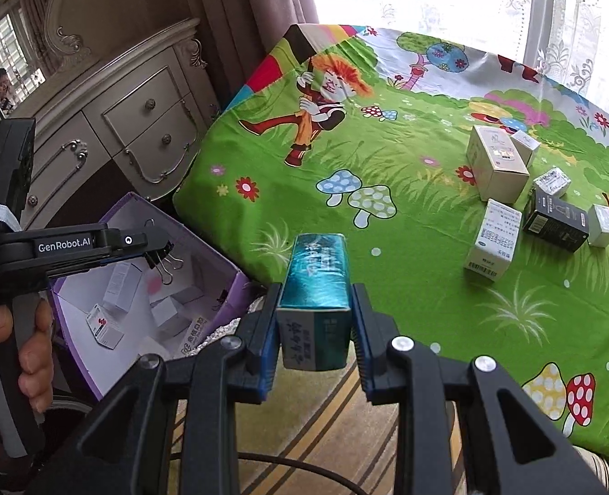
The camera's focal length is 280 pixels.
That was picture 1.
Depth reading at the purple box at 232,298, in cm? 27.6
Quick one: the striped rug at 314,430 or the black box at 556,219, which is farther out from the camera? black box
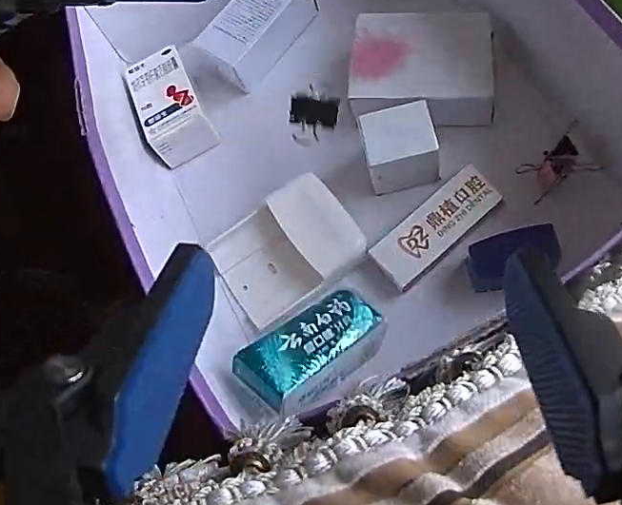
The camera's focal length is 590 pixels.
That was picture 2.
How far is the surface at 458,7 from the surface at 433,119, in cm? 10.2
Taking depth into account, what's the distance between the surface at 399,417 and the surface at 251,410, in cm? 15.1
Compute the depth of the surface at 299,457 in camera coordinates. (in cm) 15.0
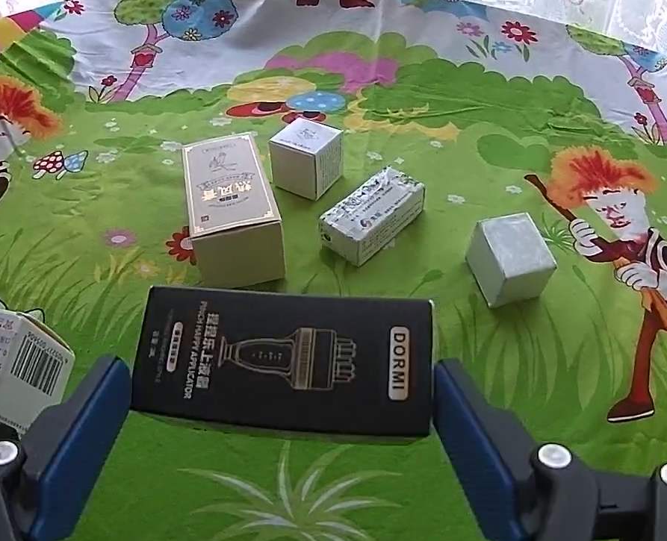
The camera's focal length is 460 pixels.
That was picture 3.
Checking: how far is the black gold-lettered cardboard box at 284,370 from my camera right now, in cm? 11.7
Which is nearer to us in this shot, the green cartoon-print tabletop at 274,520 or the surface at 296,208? green cartoon-print tabletop at 274,520
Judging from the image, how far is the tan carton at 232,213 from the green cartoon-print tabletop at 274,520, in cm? 16.5
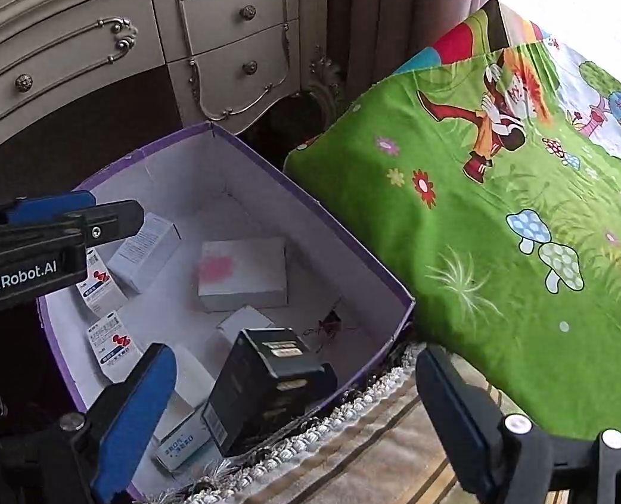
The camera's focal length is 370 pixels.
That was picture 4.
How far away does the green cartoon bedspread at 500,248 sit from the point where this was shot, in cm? 29.2
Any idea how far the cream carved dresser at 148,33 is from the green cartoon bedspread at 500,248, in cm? 54.6
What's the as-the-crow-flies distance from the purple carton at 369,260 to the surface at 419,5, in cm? 54.6
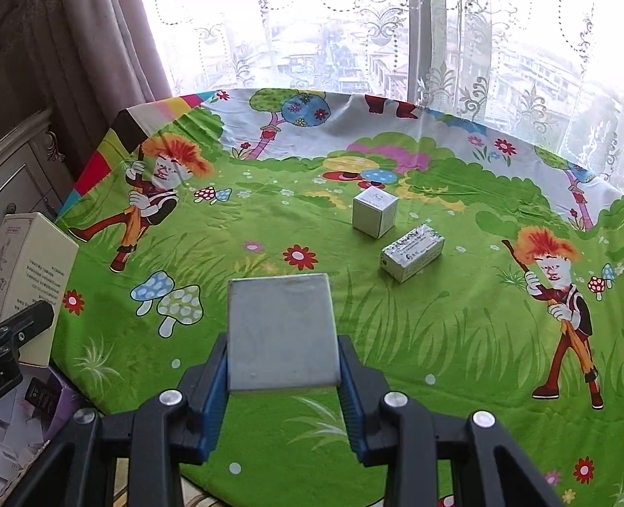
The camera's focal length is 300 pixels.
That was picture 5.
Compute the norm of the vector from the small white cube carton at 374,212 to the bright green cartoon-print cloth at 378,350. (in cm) 15.0
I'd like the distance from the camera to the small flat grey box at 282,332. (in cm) 10.3
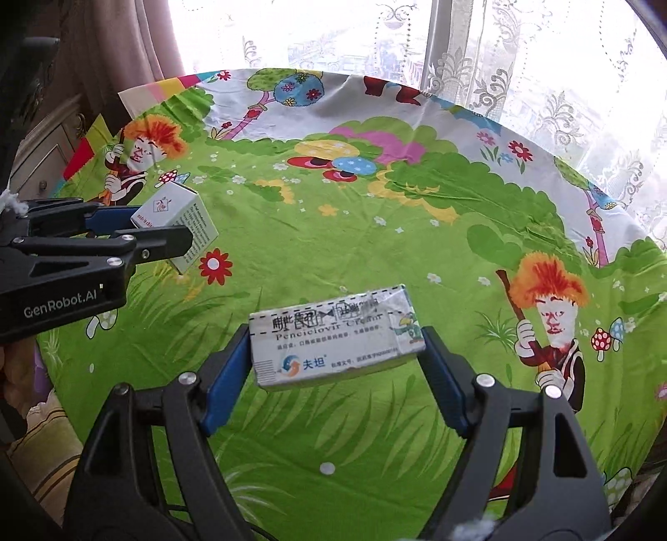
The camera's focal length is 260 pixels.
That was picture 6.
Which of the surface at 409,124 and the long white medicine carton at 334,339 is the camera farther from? surface at 409,124
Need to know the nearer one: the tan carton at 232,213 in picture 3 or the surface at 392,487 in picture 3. surface at 392,487 in picture 3
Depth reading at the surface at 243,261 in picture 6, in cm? 21.9
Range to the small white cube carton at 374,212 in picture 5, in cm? 33.0
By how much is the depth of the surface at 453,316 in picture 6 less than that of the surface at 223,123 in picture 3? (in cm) 21.1
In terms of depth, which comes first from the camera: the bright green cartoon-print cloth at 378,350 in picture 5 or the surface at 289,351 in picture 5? surface at 289,351 in picture 5
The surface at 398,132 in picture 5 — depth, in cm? 50.2
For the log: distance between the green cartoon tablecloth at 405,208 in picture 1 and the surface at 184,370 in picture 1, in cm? 28.0
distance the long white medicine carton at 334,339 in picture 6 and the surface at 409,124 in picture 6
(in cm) 34.7
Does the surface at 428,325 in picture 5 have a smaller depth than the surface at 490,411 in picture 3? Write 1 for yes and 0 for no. 0
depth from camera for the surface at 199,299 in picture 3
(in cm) 12.6
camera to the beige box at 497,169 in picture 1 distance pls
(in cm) 24.0
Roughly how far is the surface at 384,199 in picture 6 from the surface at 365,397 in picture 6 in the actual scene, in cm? 19.7
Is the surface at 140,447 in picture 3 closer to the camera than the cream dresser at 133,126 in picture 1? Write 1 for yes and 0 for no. 1
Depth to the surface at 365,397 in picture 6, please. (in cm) 15.5
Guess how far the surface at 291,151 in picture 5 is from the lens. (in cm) 51.4
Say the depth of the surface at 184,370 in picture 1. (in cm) 7.3
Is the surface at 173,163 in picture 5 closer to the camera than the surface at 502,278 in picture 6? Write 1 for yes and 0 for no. 0
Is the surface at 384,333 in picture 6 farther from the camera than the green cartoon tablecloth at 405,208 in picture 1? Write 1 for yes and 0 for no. 0
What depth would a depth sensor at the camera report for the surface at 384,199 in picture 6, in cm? 26.8
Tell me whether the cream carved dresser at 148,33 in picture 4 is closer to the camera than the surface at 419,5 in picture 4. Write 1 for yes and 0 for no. 1
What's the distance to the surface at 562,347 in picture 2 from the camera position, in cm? 8.5
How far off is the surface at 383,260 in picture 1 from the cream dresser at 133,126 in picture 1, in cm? 62.3
